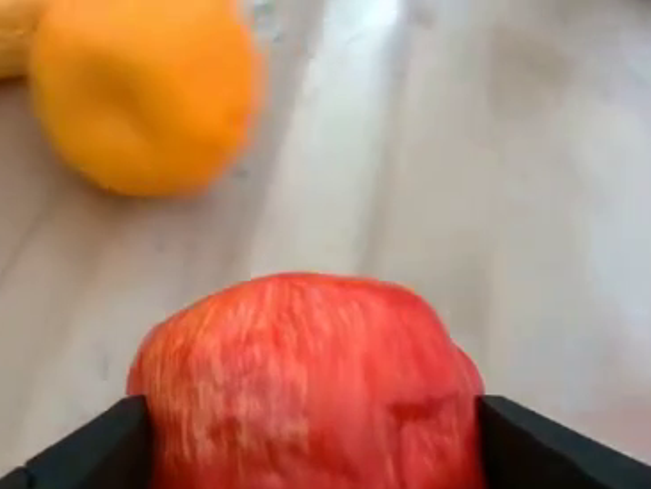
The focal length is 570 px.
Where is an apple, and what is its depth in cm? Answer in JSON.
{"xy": [308, 381], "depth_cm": 8.9}
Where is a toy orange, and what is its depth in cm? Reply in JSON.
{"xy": [146, 61], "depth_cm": 15.7}
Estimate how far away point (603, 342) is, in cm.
22.5
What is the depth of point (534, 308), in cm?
22.5
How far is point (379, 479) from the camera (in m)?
0.086
